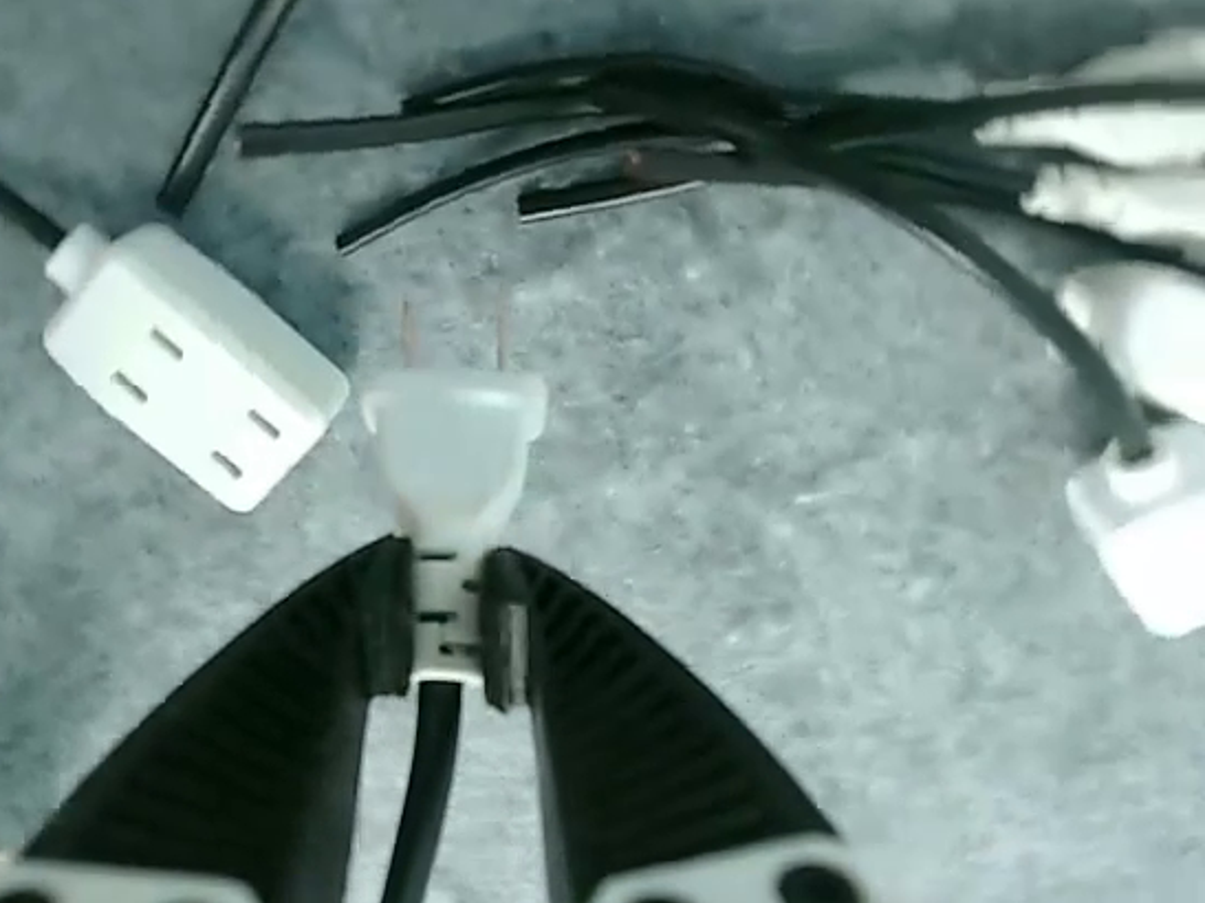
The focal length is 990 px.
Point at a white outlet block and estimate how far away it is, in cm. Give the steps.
Location: (190, 386)
Opposite edges: (55, 252), (305, 454)
Apparent size = sqrt((305 - 55)**2 + (454 - 252)**2) = 321 px
Physical size ~ 5.7 cm
Depth = focal length * physical size / apparent size = 990 * 5.7 / 321 = 17.6 cm
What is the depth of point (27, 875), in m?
0.072
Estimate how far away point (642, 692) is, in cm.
10.0
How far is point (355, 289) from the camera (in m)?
0.191
